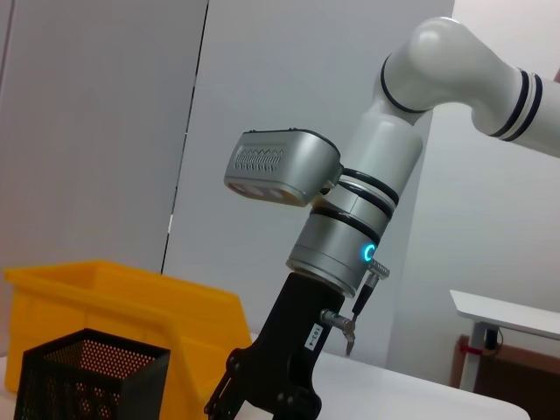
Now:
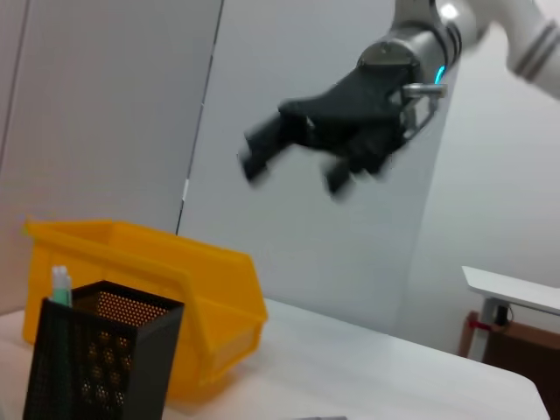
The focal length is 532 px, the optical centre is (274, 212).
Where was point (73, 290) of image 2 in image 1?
[55, 340]
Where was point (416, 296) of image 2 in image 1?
[406, 322]
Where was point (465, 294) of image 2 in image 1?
[454, 318]
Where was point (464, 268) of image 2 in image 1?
[452, 292]
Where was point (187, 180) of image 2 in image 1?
[172, 215]
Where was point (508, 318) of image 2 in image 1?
[498, 341]
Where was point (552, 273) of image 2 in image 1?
[539, 294]
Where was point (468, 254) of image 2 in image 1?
[456, 278]
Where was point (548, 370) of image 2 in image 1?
[541, 393]
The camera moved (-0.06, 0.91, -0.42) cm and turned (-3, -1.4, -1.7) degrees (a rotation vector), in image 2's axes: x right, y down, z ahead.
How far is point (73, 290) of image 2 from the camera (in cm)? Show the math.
Match in image 1: (55, 340)
Lens distortion: small
Without the rotation = (55, 340) rotated by (3, 1.4, 1.7) degrees = (69, 304)
Disparity in y = 304 − 290 = 14 px
Pixels from centre = 304 − 212 = 92 px
Depth = (focal length × move down − pixels from centre × move ahead) / disparity = (532 × 0.91 − 92 × (-0.42)) / 14 = (484.12 − (-38.64)) / 14 = 522.76 / 14 = 37.3 cm
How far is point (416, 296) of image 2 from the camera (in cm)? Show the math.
Match in image 1: (406, 322)
Lens distortion: small
Without the rotation = (406, 322) rotated by (3, 1.4, 1.7) degrees = (416, 298)
Disparity in y = 298 − 296 = 2 px, too small to triangulate
Estimated depth ≈ 280.2 cm
